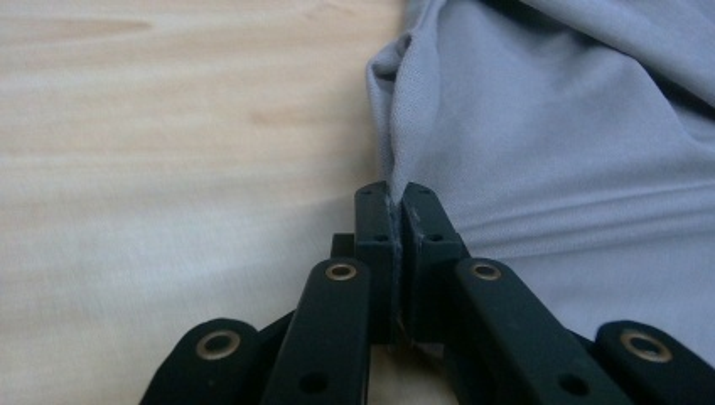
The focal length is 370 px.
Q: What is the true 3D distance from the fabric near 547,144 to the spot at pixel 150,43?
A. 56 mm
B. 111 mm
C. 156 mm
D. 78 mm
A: C.
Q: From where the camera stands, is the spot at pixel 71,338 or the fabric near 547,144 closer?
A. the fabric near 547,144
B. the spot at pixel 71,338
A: B.
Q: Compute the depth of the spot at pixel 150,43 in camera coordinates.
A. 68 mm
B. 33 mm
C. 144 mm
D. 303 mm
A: C.
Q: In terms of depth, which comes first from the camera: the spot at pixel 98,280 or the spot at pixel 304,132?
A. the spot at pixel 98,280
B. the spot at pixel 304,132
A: A.
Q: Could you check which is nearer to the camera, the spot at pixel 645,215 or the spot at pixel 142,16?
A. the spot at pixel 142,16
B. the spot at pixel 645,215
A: B.
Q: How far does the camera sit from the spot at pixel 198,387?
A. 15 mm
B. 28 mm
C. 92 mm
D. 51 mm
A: D.
